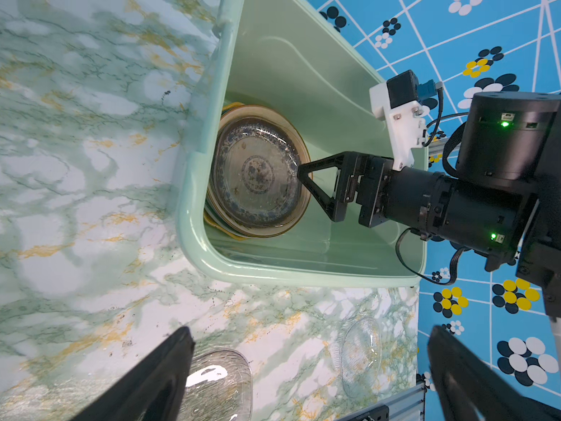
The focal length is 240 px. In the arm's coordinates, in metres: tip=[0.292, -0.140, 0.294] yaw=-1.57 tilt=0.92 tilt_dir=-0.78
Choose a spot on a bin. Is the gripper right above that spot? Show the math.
Bin: pixel (192, 208)
Spot straight below the gripper: (151, 268)
Offset right in the picture ≈ -0.016 m, ignoring height (the point only appears right of the landing spot because of the viewpoint)
Offset up in the picture ≈ 0.054 m
Picture right, in the arm's axes = (cos(yaw), sin(yaw)) = (cos(-1.57), sin(-1.57)) = (0.001, -1.000)
Picture up, in the arm's axes = (-sin(yaw), cos(yaw)) = (1.000, 0.001)
Move = offset right × picture right + offset up × picture up = -0.016 × (0.001, -1.000) + 0.054 × (1.000, 0.001) = (0.054, 0.016) m
New position = tip + move = (0.292, -0.140) + (0.054, 0.016) = (0.346, -0.124) m
Distance to move = √(0.054² + 0.016²) = 0.056 m
Lined up (within 0.02 m)? 0.056 ≥ 0.02, so no
